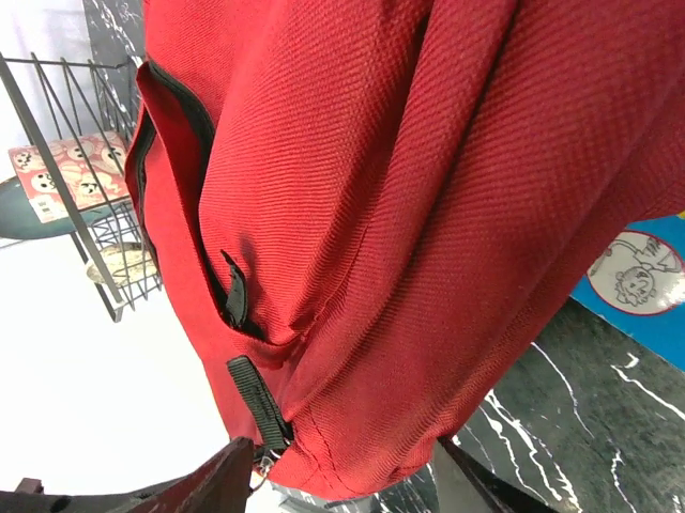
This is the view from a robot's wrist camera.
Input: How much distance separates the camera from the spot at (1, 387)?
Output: about 25.0 inches
